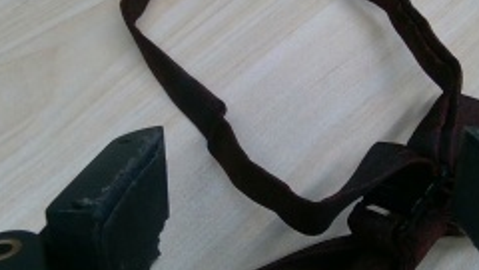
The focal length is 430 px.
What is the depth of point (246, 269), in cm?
13.8
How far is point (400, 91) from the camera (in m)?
0.169
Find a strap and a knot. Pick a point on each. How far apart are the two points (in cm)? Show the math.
Strap: at (306, 215), depth ≈ 11.5 cm
Knot: at (398, 221), depth ≈ 11.6 cm
Difference in the image plane ≈ 2.5 cm
Depth difference = 11.6 − 11.5 = 0.1 cm
Distance = √(difference in the image plane² + depth difference²) = √(2.5² + 0.1²) = 2.5 cm
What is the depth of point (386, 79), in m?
0.172
